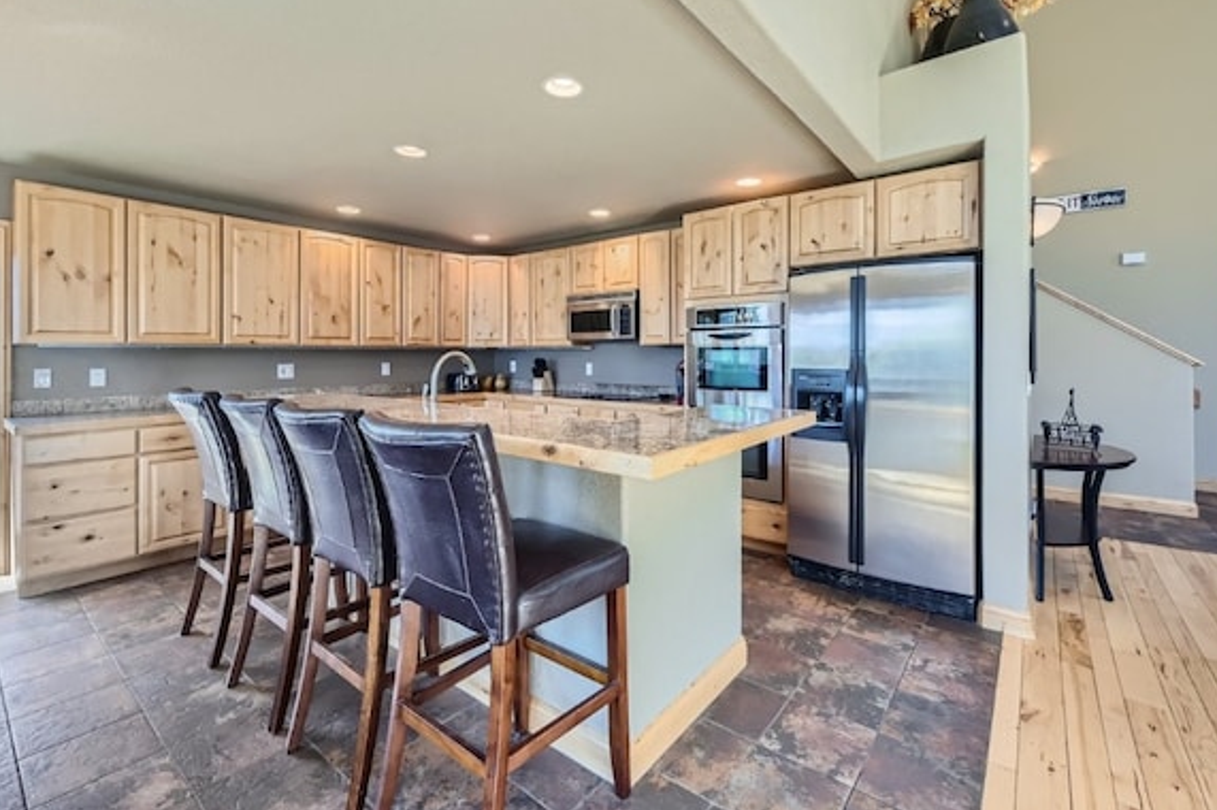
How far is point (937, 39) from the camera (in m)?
3.096
